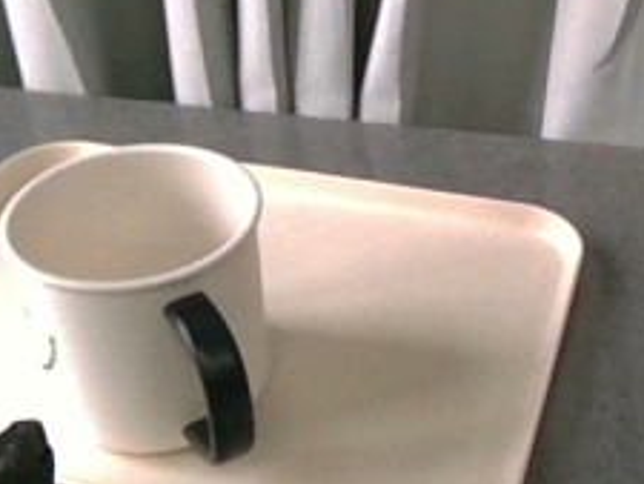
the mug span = 4.7 inches
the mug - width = 3.3 inches
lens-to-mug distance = 18.3 inches
